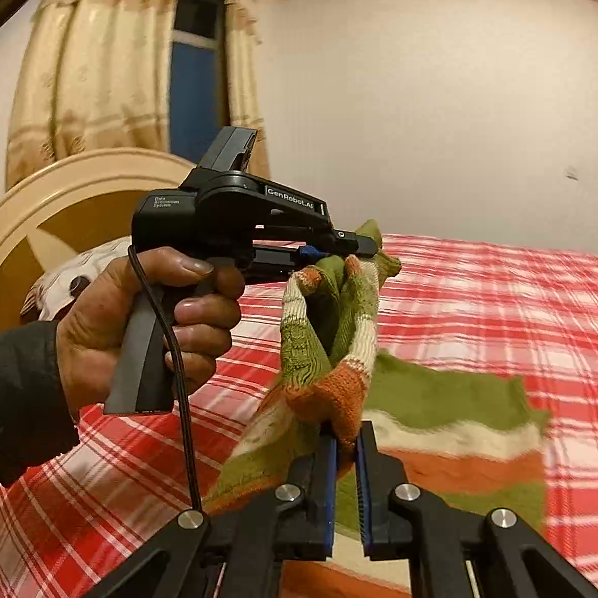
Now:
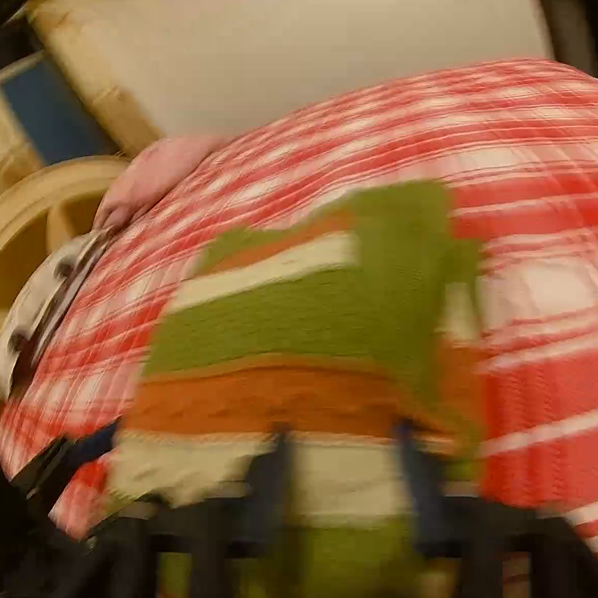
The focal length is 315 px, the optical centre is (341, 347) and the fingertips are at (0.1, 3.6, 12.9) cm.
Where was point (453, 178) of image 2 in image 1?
[532, 368]
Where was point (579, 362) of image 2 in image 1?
[586, 491]
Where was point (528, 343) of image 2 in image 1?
[562, 477]
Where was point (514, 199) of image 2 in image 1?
[569, 394]
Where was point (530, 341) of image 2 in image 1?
[563, 476]
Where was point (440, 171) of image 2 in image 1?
[525, 359]
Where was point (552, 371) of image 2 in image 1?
[572, 493]
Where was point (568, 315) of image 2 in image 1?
[584, 468]
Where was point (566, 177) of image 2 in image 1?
out of view
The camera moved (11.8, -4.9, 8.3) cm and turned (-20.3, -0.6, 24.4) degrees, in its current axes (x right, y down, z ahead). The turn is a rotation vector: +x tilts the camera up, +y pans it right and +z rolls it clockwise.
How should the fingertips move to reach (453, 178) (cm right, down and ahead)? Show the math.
In image 1: (532, 368)
Lens distortion: too large to triangulate
Estimated depth: about 22.5 cm
Right of the camera: about 9.3 cm
Down from the camera: about -14.1 cm
Offset = (right, down, depth) - fingertips = (9.3, -14.1, 22.5) - (0.1, 3.6, 12.9) = (9.2, -17.7, 9.6) cm
Would closing now pinch that exact spot? no
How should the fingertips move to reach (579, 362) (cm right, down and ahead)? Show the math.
In image 1: (586, 491)
Lens distortion: too large to triangulate
Estimated depth: about 11.6 cm
Right of the camera: about 11.1 cm
Down from the camera: about 0.7 cm
Offset = (right, down, depth) - fingertips = (11.1, 0.7, 11.6) - (0.1, 3.6, 12.9) = (11.0, -2.9, -1.3) cm
Would closing now pinch that exact spot? no
